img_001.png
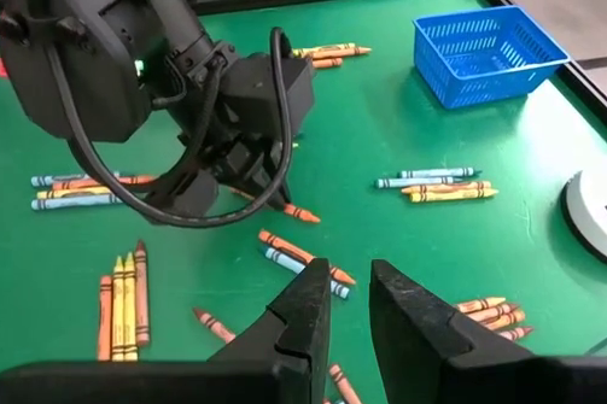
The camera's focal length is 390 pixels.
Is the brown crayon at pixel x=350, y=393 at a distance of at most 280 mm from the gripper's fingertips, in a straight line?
Yes.
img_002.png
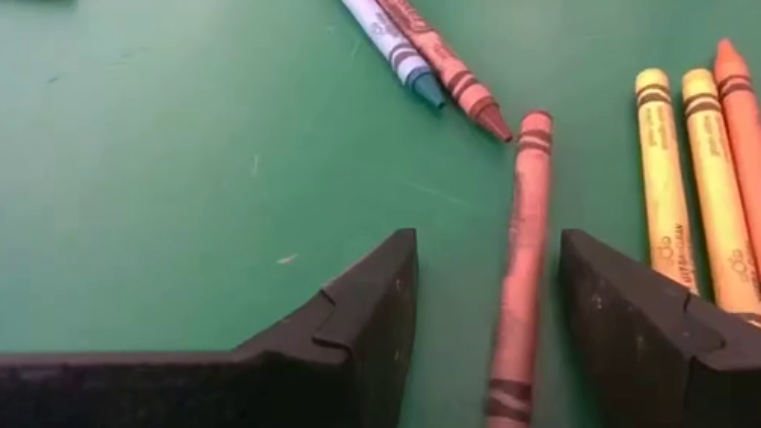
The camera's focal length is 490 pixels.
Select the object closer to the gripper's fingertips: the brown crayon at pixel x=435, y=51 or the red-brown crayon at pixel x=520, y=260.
The red-brown crayon.
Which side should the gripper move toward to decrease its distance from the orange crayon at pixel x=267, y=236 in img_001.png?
Left.
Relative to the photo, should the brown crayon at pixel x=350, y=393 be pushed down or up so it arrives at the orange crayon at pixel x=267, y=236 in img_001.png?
Up.
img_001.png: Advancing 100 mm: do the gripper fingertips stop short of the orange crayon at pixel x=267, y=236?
Yes.
